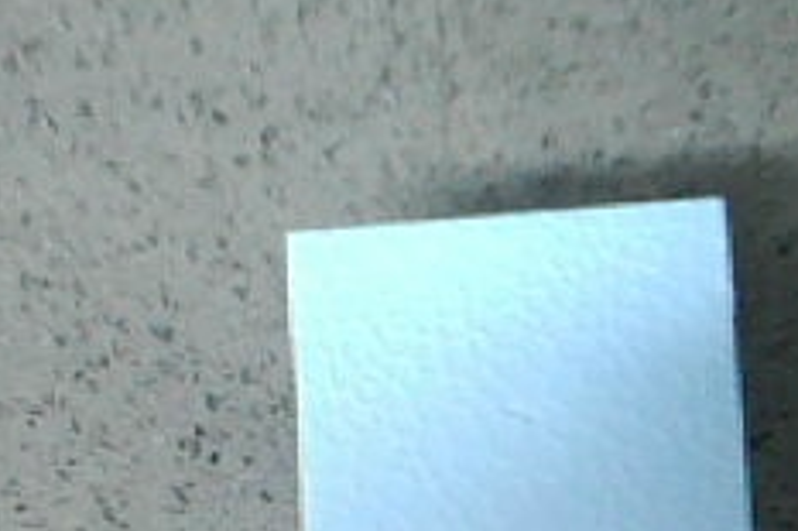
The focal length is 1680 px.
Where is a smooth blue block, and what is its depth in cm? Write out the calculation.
Pixel: (522, 412)
Edges: (302, 457), (739, 422)
Apparent size = √((739 - 302)² + (457 - 422)²) = 438 px
True size ≈ 5.9 cm
Depth = focal length · true size / apparent size = 1680 · 5.9 / 438 = 22.6 cm
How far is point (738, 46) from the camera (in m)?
0.294
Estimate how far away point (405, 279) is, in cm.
22.9
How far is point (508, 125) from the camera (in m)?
0.293
